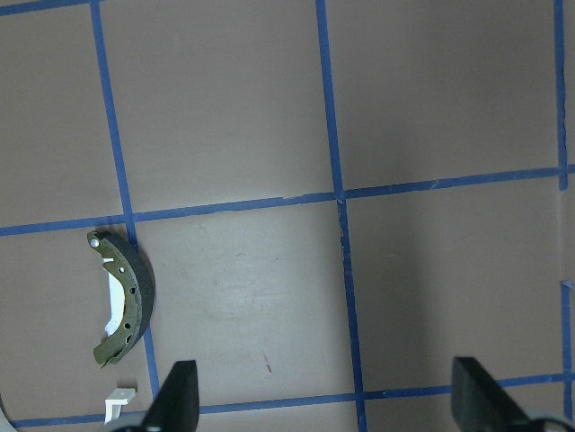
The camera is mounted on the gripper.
how far away is the surface at [476, 166] from the camera in this shot
approximately 452 millimetres
From the camera's point of view, is the surface at [64, 391] more than 240 millimetres away? (yes/no)
yes
Does the surface at [486, 171] lie beyond 1000 millimetres of the camera? (yes/no)
no
How far is the surface at [182, 166] from me, looking through this camera?
approximately 463 millimetres
If I drew a straight line from the surface at [476, 166] to the surface at [218, 283], how long would it be?
approximately 315 millimetres
Check: the surface at [292, 386] nearer than 1200 millimetres to camera? (yes/no)
yes
